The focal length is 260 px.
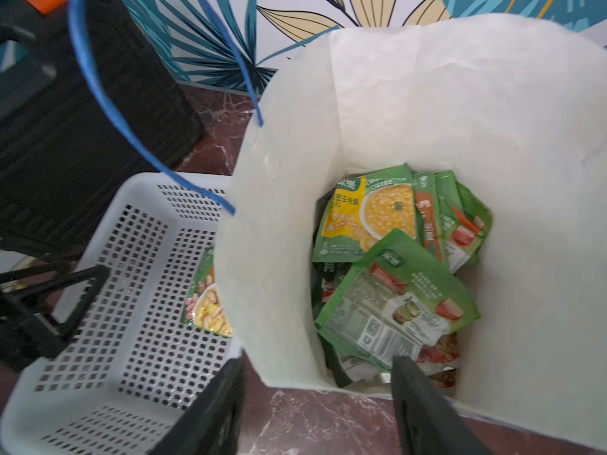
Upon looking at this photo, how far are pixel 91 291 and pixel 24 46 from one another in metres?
0.310

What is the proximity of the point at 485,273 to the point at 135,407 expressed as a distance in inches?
19.70

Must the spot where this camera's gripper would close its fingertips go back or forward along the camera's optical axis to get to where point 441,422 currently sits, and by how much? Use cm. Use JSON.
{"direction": "back", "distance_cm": 3.4}

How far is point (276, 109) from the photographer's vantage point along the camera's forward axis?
214 mm

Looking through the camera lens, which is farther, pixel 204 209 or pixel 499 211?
pixel 204 209

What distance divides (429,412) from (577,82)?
241mm

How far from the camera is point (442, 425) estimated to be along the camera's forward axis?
0.061 metres

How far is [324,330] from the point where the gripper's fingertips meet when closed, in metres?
0.189

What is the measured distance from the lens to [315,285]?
1.101ft

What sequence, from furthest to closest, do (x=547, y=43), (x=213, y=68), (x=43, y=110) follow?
(x=213, y=68) → (x=43, y=110) → (x=547, y=43)

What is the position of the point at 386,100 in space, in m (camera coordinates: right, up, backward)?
(0.091, 0.128, -0.270)

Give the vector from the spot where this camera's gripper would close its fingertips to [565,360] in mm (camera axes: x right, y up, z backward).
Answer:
(166, -32, -63)

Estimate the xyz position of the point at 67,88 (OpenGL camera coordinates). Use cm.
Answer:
(-32.9, 18.1, -37.5)

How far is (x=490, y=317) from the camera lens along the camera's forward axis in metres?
0.262

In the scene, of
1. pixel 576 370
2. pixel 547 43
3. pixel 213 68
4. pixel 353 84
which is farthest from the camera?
pixel 213 68

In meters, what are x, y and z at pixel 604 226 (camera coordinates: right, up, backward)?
(0.203, 0.000, -0.160)

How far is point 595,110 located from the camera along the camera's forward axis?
16.5 cm

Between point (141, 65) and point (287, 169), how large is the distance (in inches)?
13.81

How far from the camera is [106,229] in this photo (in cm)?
40.1

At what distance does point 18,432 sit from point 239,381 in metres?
0.404

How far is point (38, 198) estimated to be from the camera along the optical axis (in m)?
0.414

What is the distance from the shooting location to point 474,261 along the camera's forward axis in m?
0.306

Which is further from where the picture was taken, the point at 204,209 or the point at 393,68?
the point at 204,209

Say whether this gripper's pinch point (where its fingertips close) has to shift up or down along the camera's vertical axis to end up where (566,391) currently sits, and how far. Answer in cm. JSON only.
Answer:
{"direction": "down", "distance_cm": 4.3}

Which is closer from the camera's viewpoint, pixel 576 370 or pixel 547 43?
pixel 576 370

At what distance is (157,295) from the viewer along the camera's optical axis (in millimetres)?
458

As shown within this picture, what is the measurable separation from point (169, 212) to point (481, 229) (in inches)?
19.34
